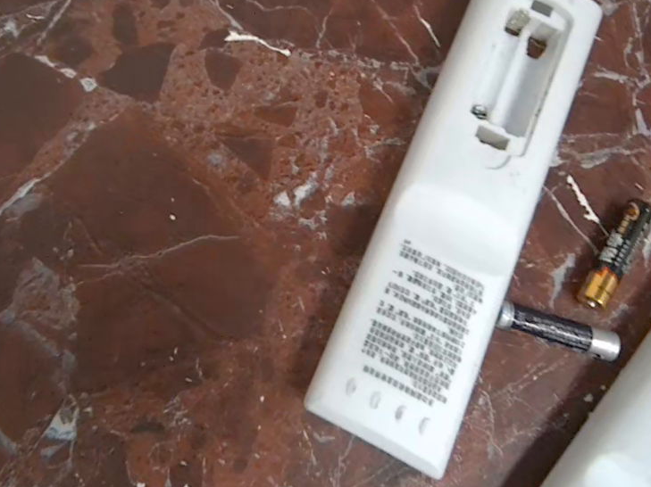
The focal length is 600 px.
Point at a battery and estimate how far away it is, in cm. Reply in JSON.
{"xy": [630, 230], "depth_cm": 22.4}
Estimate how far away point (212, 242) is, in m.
0.226
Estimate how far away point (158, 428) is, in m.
0.209
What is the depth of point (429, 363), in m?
0.200
